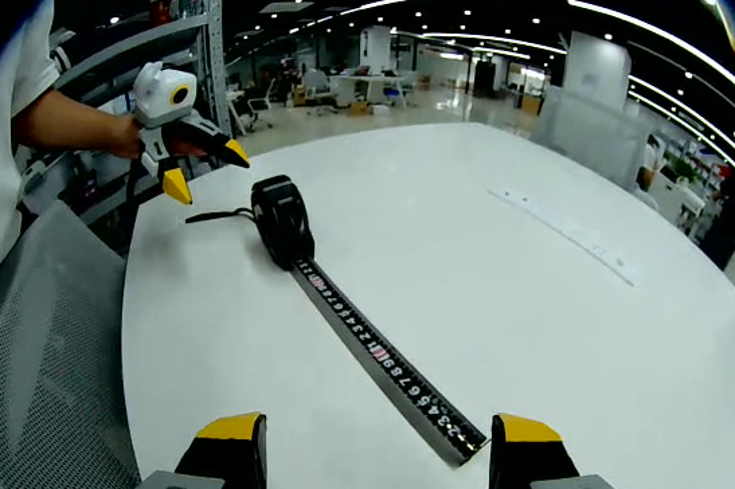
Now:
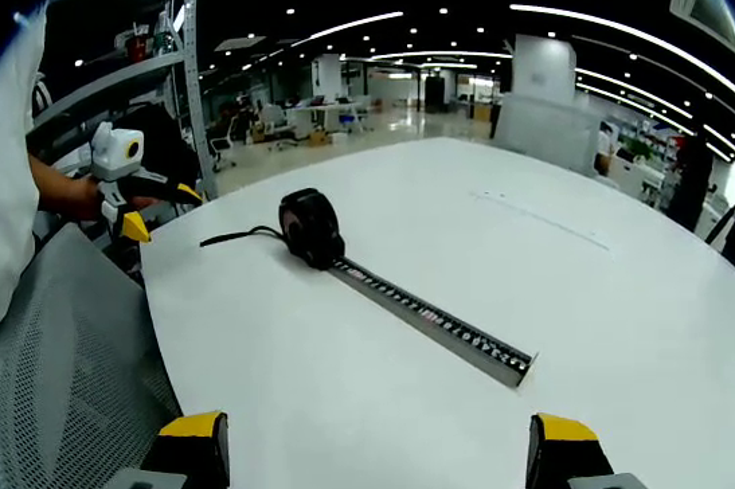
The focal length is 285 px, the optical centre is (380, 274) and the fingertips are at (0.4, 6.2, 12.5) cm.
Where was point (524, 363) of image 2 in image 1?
[474, 444]
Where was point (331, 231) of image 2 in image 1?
[296, 227]
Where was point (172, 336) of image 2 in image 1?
[135, 319]
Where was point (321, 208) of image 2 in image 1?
[286, 201]
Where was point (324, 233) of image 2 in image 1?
[288, 228]
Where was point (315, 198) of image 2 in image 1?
[282, 188]
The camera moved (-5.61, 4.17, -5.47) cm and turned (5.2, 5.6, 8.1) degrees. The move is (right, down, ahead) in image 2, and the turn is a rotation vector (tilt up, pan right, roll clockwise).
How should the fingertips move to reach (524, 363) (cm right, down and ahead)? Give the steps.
Match in image 1: (474, 444)
Lens distortion: too large to triangulate
Depth: about 20.6 cm
Right of the camera: about 11.9 cm
Down from the camera: about 7.4 cm
Offset = (right, down, depth) - fingertips = (11.9, 7.4, 20.6) - (0.4, 6.2, 12.5) = (11.5, 1.2, 8.1) cm
Is that point where the fingertips would close? no
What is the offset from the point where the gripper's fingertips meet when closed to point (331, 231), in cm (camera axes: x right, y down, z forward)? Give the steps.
Match in image 1: (296, 227)
Lens distortion: small
Corrected for the turn = (296, 227) rotated by (-5.2, -5.6, -8.1) degrees = (262, 267)
Shift in x = 262 - 331 = -69 px
Pixels from centre = 262 - 380 = -118 px
Depth = (focal length * move right - pixels from centre * move ahead) / shift = (285 * (-5.61) - (-118) * (-5.47)) / (-69) = (-1598.85 - 645.46) / (-69) = -2244.31 / (-69) = 32.5 cm
Right of the camera = (x - centre x) * depth / focal length = (331 - 380) * 32.5 / 285 = -5.6 cm
Down from the camera = (y - centre y) * depth / focal length = (231 - 274) * 32.5 / 285 = -4.9 cm
Offset = (right, down, depth) - fingertips = (-5.6, -4.9, 32.5) - (0.4, 6.2, 12.5) = (-6.0, -11.1, 20.0) cm
Is that point where the fingertips would close? no
